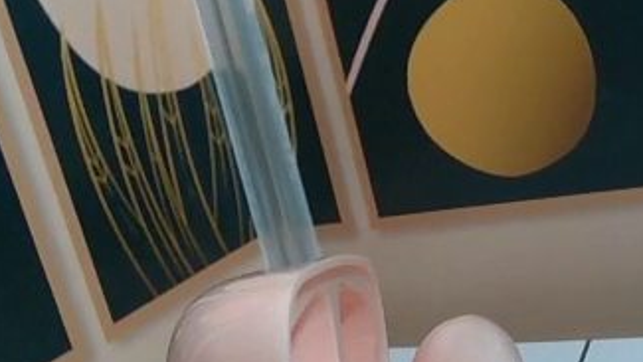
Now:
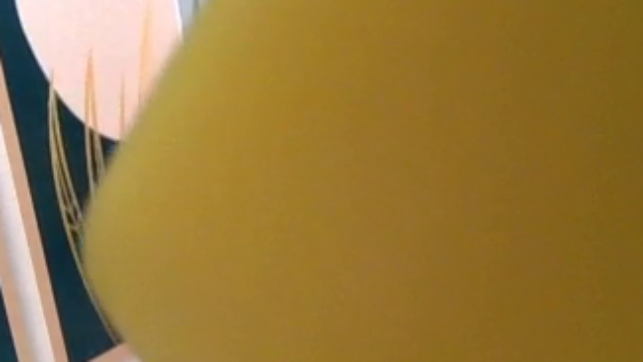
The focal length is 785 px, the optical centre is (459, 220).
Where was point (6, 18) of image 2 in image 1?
out of view
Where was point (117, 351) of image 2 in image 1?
[158, 301]
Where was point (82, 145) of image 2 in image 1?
[100, 96]
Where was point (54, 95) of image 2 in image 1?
[66, 46]
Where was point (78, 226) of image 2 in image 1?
[105, 178]
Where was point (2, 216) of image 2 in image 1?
[28, 170]
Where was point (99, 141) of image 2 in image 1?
[117, 92]
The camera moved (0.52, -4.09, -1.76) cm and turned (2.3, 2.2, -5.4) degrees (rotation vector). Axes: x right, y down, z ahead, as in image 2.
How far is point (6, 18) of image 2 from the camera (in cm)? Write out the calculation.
In image 1: out of view, so can't triangulate
Depth ~ 57.2 cm
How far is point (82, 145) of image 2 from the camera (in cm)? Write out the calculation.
In image 1: (100, 96)
Lens distortion: small
Corrected for the turn = (100, 96) rotated by (-2.3, -2.2, 5.4) degrees = (77, 91)
Shift in y = 91 - 145 = -54 px
Pixels from centre = 91 - 220 = -129 px
Depth = (focal length * move down - pixels from centre * move ahead) / shift = (785 * (-4.09) - (-129) * (-1.76)) / (-54) = (-3210.65 - 227.04) / (-54) = -3437.69 / (-54) = 63.7 cm
